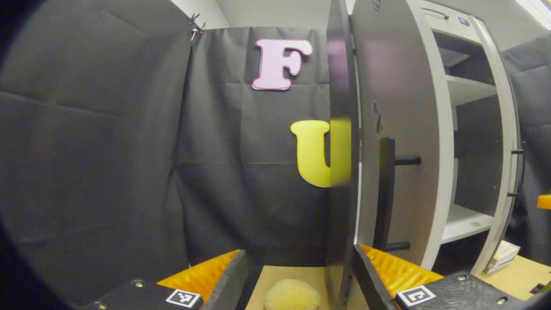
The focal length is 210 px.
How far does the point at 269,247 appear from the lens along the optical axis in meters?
0.870

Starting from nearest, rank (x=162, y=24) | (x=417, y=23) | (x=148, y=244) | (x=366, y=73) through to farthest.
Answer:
(x=417, y=23) → (x=366, y=73) → (x=148, y=244) → (x=162, y=24)

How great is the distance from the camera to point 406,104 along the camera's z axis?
0.634 ft

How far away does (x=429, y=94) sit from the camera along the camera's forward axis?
0.143 m

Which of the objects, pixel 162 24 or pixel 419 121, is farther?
pixel 162 24

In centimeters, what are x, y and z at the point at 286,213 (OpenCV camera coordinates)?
(4.3, 28.7, 87.9)

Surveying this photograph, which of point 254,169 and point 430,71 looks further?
point 254,169

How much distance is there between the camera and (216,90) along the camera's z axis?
916mm

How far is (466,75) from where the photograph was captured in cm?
48.1

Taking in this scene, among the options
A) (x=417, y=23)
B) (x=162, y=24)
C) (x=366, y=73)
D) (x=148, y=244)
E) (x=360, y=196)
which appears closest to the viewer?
(x=417, y=23)

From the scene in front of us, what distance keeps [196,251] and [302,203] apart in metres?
0.562

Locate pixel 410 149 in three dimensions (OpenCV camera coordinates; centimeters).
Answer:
(14.4, -0.5, 19.2)

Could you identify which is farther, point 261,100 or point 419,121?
point 261,100

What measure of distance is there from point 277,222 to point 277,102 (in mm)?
611

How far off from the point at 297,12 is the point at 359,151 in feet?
8.697

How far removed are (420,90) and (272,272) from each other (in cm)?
98.3

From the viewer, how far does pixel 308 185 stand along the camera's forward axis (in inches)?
34.95

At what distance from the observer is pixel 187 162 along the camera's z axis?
0.861 metres

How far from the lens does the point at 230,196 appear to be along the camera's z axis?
868mm

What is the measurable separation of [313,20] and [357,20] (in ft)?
8.445

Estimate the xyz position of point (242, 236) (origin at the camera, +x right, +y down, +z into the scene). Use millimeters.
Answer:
(-150, 407, 861)

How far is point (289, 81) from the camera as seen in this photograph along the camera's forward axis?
36.65 inches

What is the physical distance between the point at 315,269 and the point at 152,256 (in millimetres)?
712
